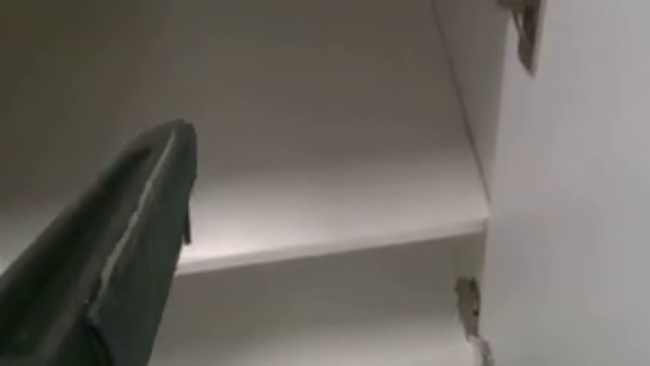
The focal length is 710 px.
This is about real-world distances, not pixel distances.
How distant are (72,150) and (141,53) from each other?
0.429 ft

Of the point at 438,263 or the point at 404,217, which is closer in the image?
the point at 404,217

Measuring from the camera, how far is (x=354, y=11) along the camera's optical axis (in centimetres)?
75.9

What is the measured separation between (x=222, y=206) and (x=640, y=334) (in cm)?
37.1

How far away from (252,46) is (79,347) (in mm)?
677

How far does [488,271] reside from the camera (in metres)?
0.640

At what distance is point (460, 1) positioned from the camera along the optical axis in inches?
23.58

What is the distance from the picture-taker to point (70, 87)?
73.0cm

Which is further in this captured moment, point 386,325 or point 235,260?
point 386,325

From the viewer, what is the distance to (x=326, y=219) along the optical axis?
0.603m

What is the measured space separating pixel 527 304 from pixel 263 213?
233 mm

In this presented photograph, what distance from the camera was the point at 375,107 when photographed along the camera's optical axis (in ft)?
2.214

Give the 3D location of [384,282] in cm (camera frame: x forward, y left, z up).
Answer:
(86.7, -7.5, -12.1)

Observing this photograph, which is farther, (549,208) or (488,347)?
(488,347)

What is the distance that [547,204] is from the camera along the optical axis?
1.477ft

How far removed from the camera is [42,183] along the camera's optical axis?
0.664 m

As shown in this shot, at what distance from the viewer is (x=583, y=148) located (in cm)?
36.9

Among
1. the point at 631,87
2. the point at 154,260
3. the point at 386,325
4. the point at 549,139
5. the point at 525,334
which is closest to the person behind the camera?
the point at 154,260

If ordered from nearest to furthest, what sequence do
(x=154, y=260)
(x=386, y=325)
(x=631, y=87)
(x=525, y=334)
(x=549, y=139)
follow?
1. (x=154, y=260)
2. (x=631, y=87)
3. (x=549, y=139)
4. (x=525, y=334)
5. (x=386, y=325)

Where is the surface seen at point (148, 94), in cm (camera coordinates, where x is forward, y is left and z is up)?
(71.6, 17.0, 8.8)

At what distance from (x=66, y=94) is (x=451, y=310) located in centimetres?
48.0

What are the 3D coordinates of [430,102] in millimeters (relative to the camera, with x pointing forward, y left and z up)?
(670, -102, 78)

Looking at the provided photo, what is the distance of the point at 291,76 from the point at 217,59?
83mm
